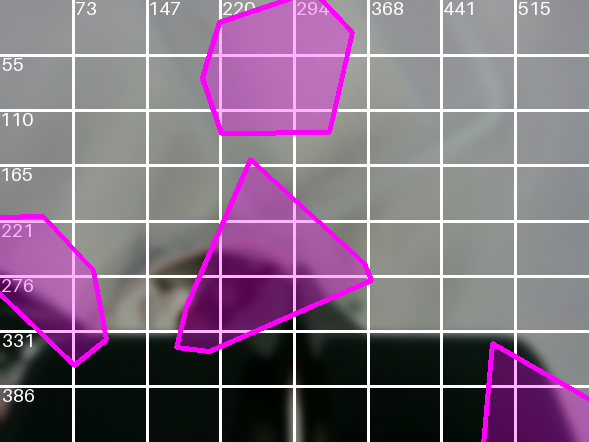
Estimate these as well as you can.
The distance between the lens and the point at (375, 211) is 0.425 m.
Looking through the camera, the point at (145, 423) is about 0.030 m away.
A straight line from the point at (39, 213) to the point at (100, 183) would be 0.092 m long.
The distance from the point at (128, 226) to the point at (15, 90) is 0.242 m.
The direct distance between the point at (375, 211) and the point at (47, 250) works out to 0.420 m.
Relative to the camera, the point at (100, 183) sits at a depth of 0.456 m.
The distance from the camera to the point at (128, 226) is 0.452 m.
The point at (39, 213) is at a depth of 0.463 m.
